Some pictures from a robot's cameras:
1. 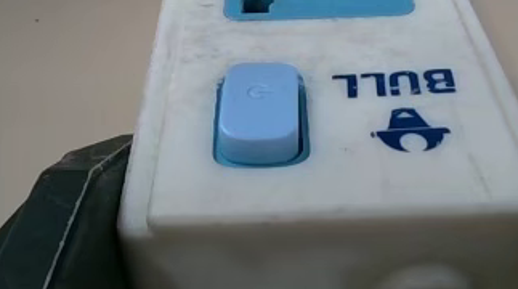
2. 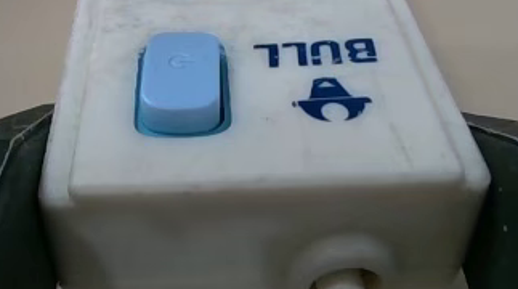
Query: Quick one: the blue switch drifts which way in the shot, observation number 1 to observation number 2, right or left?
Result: left
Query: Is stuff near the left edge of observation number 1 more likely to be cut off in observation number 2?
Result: yes
